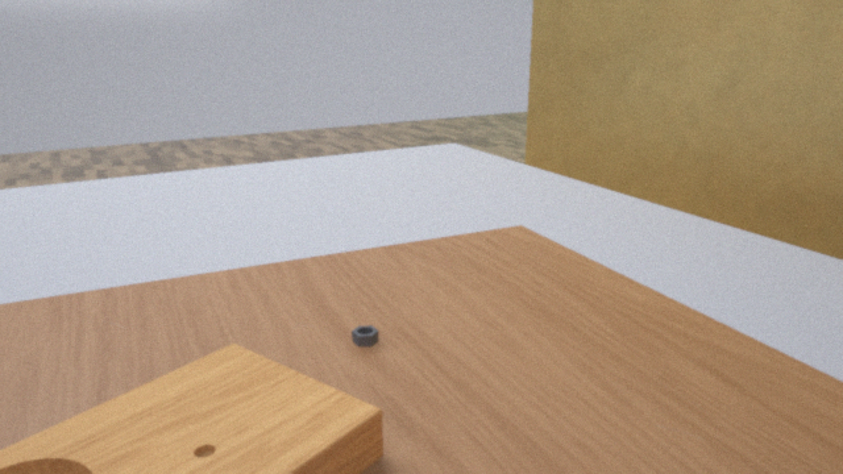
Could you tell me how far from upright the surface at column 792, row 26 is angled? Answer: About 0°.
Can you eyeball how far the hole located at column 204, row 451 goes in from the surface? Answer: About 3 mm.
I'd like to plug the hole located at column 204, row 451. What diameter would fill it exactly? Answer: About 8 mm.
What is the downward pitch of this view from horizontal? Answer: About 18°.
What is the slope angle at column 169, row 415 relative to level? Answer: About 0°.
